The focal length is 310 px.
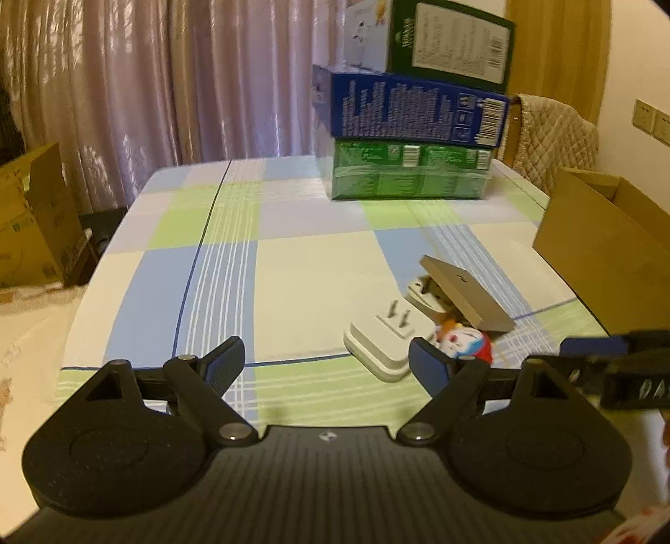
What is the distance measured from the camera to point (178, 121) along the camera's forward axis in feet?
3.690

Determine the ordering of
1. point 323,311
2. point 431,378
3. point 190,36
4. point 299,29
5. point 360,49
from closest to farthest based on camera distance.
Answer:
point 431,378 < point 323,311 < point 360,49 < point 190,36 < point 299,29

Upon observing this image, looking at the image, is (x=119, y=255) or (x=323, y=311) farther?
(x=119, y=255)

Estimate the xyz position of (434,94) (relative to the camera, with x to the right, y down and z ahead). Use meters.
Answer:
(0.143, -0.232, 0.362)

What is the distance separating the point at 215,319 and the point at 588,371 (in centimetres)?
28.7

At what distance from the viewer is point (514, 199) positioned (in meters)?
0.507

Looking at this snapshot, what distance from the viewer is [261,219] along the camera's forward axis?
0.407m

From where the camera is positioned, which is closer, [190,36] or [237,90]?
[190,36]

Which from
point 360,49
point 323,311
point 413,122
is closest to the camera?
point 323,311

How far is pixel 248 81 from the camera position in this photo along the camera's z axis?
1127 mm

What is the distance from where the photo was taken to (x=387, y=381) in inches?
9.13

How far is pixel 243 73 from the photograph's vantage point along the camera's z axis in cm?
110.1

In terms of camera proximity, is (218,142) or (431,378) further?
(218,142)

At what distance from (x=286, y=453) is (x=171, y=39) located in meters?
1.405

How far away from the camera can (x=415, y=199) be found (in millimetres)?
469

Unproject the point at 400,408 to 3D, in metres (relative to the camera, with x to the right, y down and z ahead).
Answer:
(0.054, 0.107, 0.214)

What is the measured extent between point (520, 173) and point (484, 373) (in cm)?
74.4

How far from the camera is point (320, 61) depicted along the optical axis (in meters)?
1.124

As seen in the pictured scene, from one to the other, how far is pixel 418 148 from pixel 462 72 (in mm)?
135

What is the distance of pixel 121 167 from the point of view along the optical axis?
120.6cm

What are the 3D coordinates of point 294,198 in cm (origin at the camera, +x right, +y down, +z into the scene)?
(-5.1, -10.0, 45.5)

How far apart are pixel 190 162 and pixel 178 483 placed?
4.629ft

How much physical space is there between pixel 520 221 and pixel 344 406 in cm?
41.7
